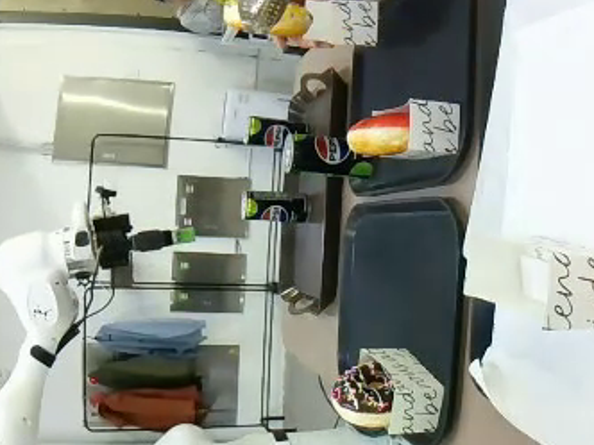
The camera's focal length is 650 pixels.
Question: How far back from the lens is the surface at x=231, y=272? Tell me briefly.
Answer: Somewhere near 4.9 m.

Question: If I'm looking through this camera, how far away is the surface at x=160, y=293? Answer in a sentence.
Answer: That's 4.7 m.

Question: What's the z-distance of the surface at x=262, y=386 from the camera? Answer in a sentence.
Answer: I'd estimate 5.0 m.

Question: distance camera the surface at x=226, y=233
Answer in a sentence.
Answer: The surface at x=226, y=233 sits about 4.8 m away.

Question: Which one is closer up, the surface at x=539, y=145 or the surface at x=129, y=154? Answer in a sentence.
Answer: Pretty sure it's the surface at x=539, y=145.

